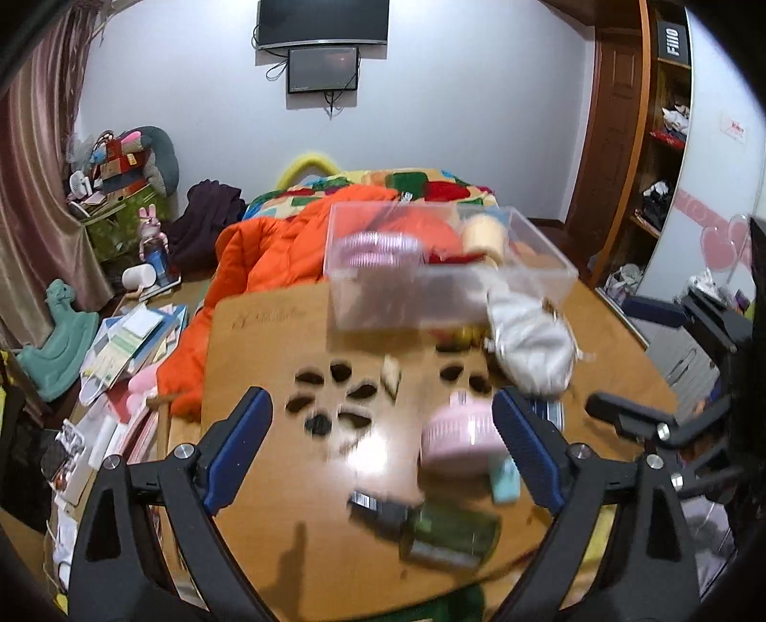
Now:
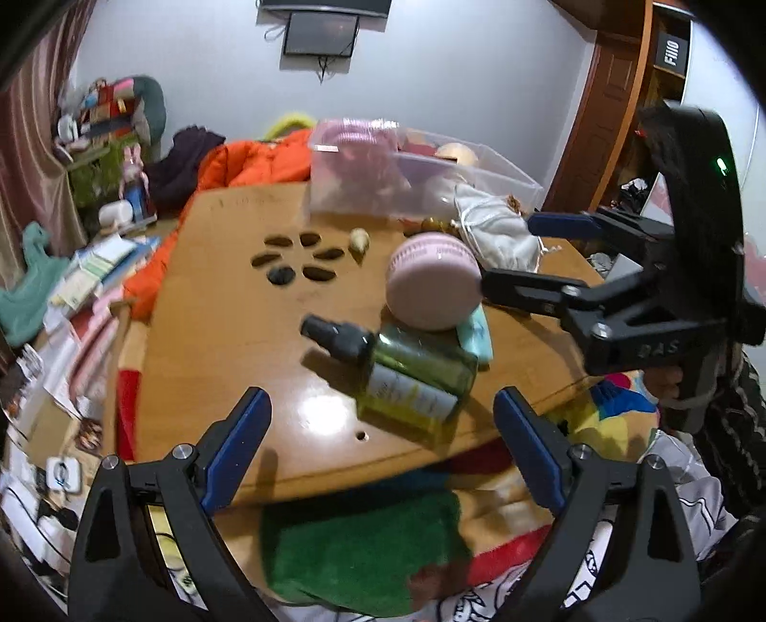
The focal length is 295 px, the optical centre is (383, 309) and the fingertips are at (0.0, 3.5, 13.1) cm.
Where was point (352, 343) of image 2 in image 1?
[395, 519]
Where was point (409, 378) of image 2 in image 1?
[443, 548]
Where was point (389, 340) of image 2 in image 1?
[426, 521]
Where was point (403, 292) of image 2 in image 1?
[438, 465]
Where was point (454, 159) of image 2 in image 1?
[483, 255]
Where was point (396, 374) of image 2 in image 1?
[432, 546]
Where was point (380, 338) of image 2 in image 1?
[419, 518]
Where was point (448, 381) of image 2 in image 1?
[476, 548]
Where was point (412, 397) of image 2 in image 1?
[446, 557]
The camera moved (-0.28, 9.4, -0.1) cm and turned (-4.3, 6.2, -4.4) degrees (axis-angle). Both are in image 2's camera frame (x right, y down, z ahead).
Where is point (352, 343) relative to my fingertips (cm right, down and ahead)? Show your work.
Same point in image 1: (395, 519)
Lens distortion: too large to triangulate
Depth by eye ≈ 14.6 cm
Right of the camera = (x − centre x) × depth ÷ focal length = (352 − 383) × 14.6 ÷ 295 = -1.5 cm
Down from the camera = (y − centre y) × depth ÷ focal length = (343 − 309) × 14.6 ÷ 295 = 1.7 cm
From the fingertips = (right, down, depth) − fingertips = (-1.5, 1.7, 14.6) − (0.0, 3.5, 13.1) = (-1.5, -1.8, 1.5) cm
Between the fingers? no
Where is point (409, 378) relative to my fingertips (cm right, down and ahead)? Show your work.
Same point in image 1: (443, 548)
Lens distortion: too large to triangulate
Depth by eye ≈ 13.1 cm
Right of the camera = (x − centre x) × depth ÷ focal length = (409 − 383) × 13.1 ÷ 295 = 1.2 cm
Down from the camera = (y − centre y) × depth ÷ focal length = (378 − 309) × 13.1 ÷ 295 = 3.1 cm
From the fingertips = (right, down, depth) − fingertips = (1.2, 3.1, 13.1) − (0.0, 3.5, 13.1) = (1.2, -0.4, 0.0) cm
Between the fingers? yes
